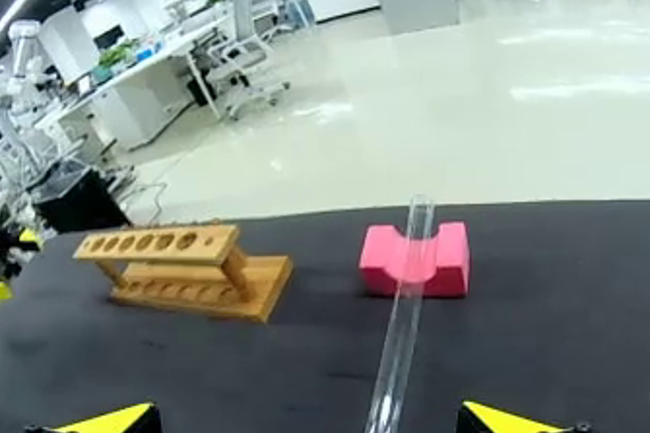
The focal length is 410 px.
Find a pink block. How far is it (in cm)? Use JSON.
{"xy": [447, 278], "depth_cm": 29.2}
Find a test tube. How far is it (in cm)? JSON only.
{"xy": [408, 299], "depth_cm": 31.0}
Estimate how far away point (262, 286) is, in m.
0.37
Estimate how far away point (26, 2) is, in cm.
365.6
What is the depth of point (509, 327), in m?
0.27
